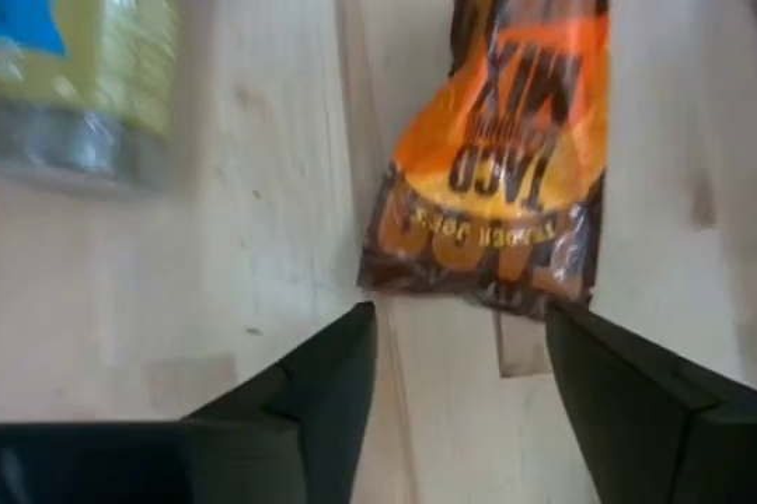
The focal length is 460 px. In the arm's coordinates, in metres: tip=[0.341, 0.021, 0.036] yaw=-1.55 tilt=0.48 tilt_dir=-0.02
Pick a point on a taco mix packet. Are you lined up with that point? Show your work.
Taco mix packet: pixel (505, 178)
Where the gripper would land: (457, 322)
Error right in the image: about 0.015 m
Error up in the image: about 0.047 m
Image right, in the arm's axes = (cos(yaw), sin(yaw)) = (cos(-1.55), sin(-1.55)) = (0.021, -1.000)
Image up, in the arm's axes = (-sin(yaw), cos(yaw)) = (1.000, 0.021)
Move = error right * image right + error up * image up = 0.015 * (0.021, -1.000) + 0.047 * (1.000, 0.021) = (0.047, -0.014) m
Target = tip + move = (0.341, 0.021) + (0.047, -0.014) = (0.388, 0.007) m
Length of the move = sqrt(0.047^2 + (-0.014)^2) = 0.049 m
Lined up (within 0.02 m)? 0.049 >= 0.02, so no
